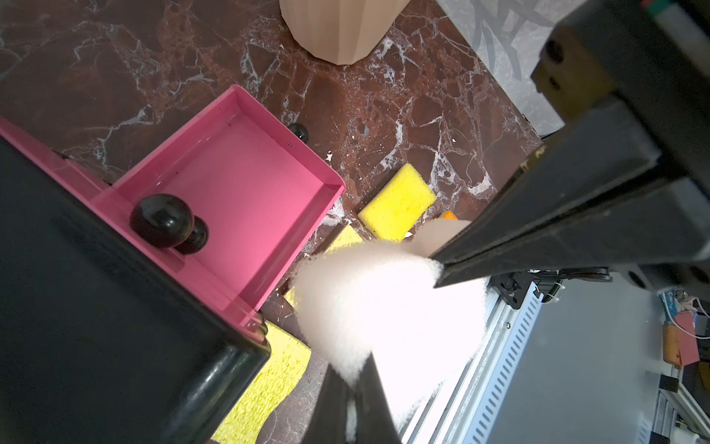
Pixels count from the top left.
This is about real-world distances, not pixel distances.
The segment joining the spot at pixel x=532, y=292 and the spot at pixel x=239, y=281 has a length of 49.6cm.
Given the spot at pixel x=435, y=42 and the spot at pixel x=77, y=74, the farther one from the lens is the spot at pixel x=435, y=42.
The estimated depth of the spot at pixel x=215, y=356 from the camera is 12.1cm.
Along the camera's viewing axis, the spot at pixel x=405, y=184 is 37.7cm out.
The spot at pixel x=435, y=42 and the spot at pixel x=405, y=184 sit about 30.4cm from each other.
